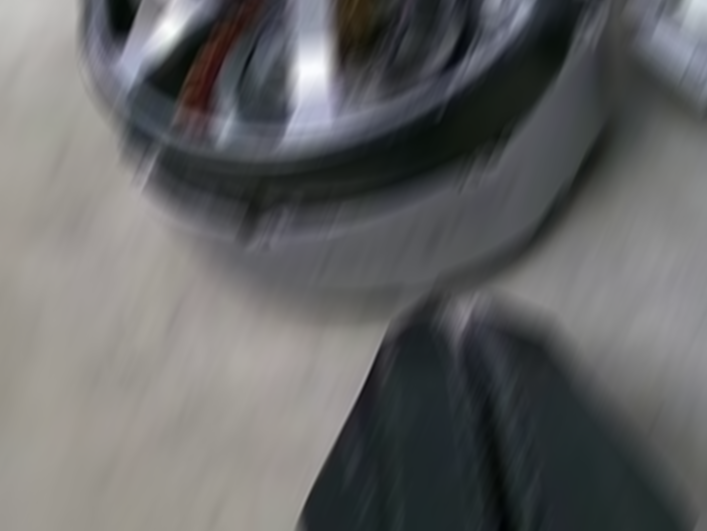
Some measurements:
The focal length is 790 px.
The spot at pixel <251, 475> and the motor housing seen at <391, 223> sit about 1.8 inches from each other.
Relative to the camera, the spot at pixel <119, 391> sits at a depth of 5.6 inches.
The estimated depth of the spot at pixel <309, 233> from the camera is 4.6 inches.
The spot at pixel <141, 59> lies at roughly 4.9 inches from the camera.
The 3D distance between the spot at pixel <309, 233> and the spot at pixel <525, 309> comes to 1.5 inches.
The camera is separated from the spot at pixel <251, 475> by 4.9 inches.
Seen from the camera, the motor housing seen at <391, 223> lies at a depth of 4.5 inches.
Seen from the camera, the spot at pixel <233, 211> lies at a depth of 5.0 inches.
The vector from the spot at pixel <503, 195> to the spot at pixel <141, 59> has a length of 2.4 inches.
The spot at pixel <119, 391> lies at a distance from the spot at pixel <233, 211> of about 1.6 inches.
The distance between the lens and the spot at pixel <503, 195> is 4.7 inches.
